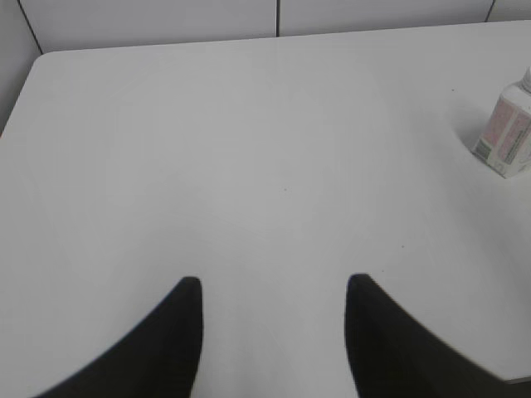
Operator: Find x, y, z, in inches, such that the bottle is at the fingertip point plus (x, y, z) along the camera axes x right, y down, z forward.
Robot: 7.5, -2.6, 8.6
